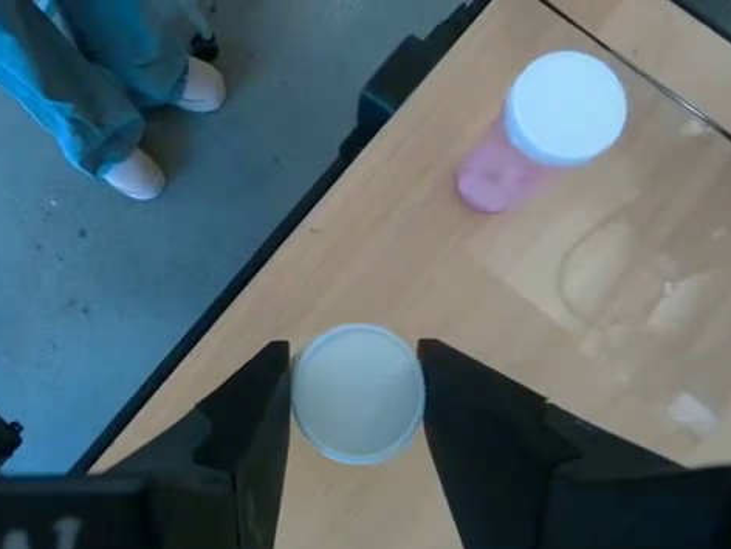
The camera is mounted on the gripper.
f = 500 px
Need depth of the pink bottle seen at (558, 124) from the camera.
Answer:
11.0 centimeters
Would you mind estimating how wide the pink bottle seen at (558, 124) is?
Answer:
2.1 centimeters
